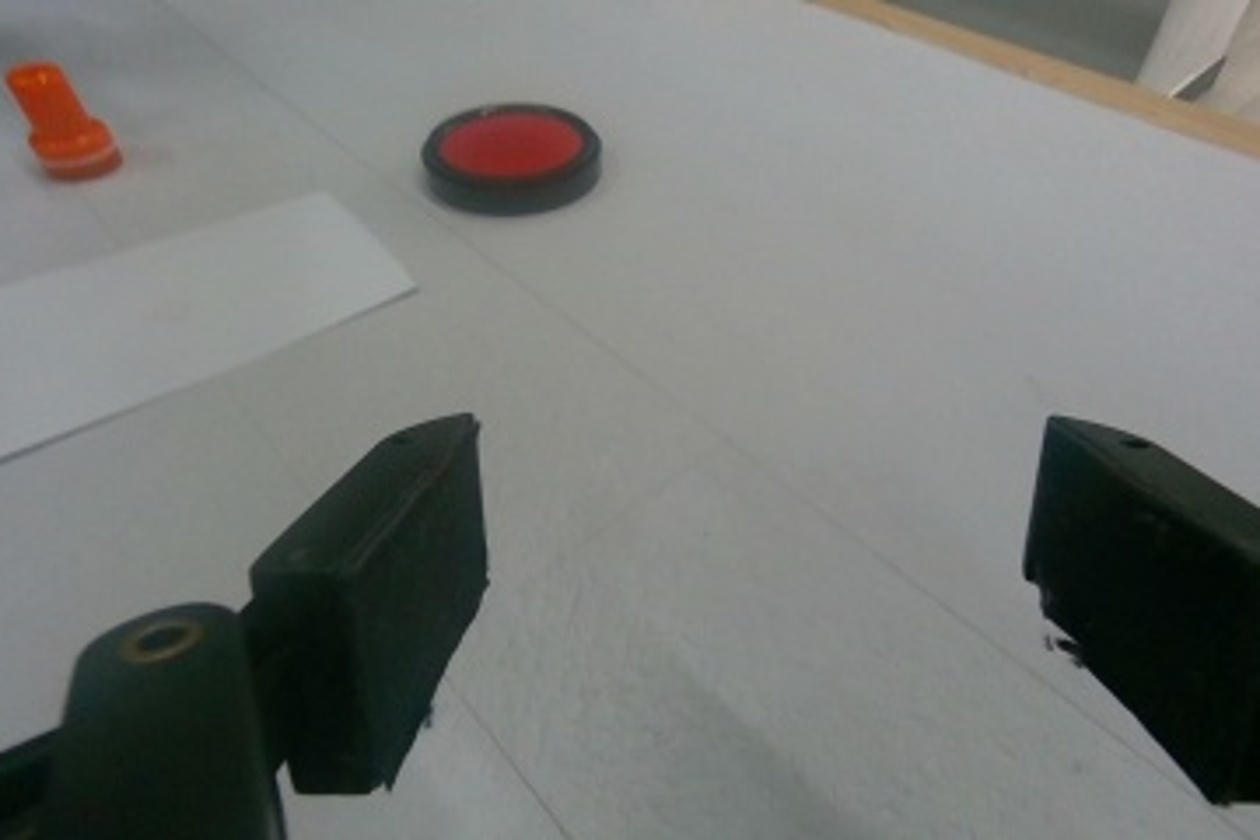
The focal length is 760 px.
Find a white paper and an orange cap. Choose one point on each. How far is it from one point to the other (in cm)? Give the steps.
White paper: at (78, 341), depth ≈ 22.7 cm
Orange cap: at (75, 145), depth ≈ 28.4 cm
Difference in the image plane ≈ 9.3 cm
Depth difference = 28.4 − 22.7 = 5.7 cm
Total distance = √(difference in the image plane² + depth difference²) = √(9.3² + 5.7²) = 10.9 cm
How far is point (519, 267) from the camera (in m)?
0.26
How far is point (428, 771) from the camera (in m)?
0.15
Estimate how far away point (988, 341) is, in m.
0.24
